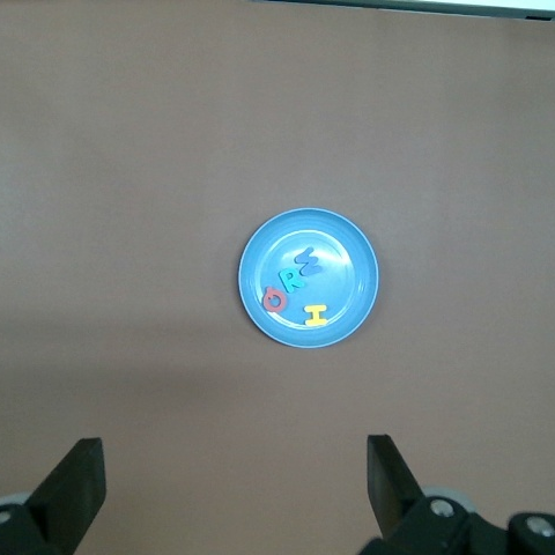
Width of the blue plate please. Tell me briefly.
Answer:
The estimated width of the blue plate is 196mm.
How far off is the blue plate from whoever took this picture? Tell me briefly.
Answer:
The distance from the camera to the blue plate is 646mm.
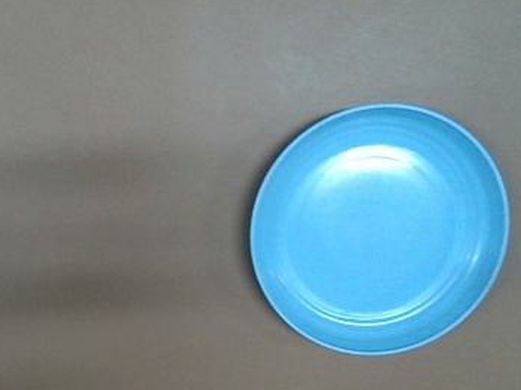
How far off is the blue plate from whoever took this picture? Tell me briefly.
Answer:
The distance from the camera to the blue plate is 460mm.
